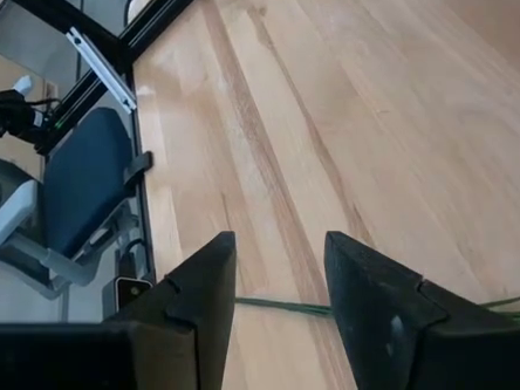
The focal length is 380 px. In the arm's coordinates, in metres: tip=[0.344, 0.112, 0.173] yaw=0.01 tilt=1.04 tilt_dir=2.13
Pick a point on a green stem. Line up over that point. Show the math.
Green stem: at (279, 306)
Going straight down, the gripper lands at: (450, 311)
Error right in the picture ≈ -0.121 m
Error up in the picture ≈ 0.013 m
Picture right, in the arm's axes = (cos(yaw), sin(yaw)) = (cos(0.01), sin(0.01)) = (1.000, 0.010)
Picture up, in the arm's axes = (-sin(yaw), cos(yaw)) = (-0.010, 1.000)
Move = error right · picture right + error up · picture up = -0.121 · (1.000, 0.010) + 0.013 · (-0.010, 1.000) = (-0.121, 0.012) m
Goal = tip + move = (0.344, 0.112) + (-0.121, 0.012) = (0.223, 0.124) m
Length of the move = √((-0.121)² + 0.012²) = 0.122 m
Lined up to begin with (within 0.02 m)? 0.122 ≥ 0.02, so no
